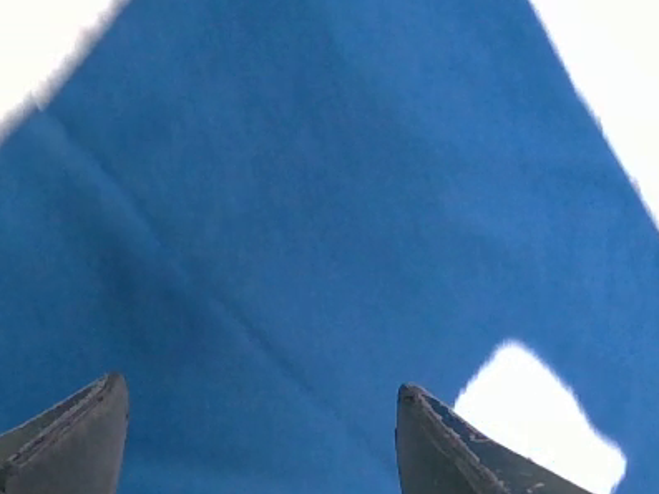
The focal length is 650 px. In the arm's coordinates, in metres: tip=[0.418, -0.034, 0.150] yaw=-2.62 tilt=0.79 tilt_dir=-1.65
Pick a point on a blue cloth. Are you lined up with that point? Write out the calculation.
Blue cloth: at (324, 174)
Going straight down, the gripper lands at: (109, 289)
Offset right in the image: about 0.099 m
Offset up in the image: about 0.044 m
Image right, in the arm's axes = (cos(yaw), sin(yaw)) = (cos(-2.62), sin(-2.62)) = (-0.867, -0.498)
Image up, in the arm's axes = (-sin(yaw), cos(yaw)) = (0.498, -0.867)
Move = offset right * image right + offset up * image up = 0.099 * (-0.867, -0.498) + 0.044 * (0.498, -0.867) = (-0.064, -0.087) m
Target = tip + move = (0.418, -0.034) + (-0.064, -0.087) = (0.354, -0.121) m
Distance to move = sqrt((-0.064)^2 + (-0.087)^2) = 0.108 m
Lined up (within 0.02 m)? 0.108 >= 0.02, so no
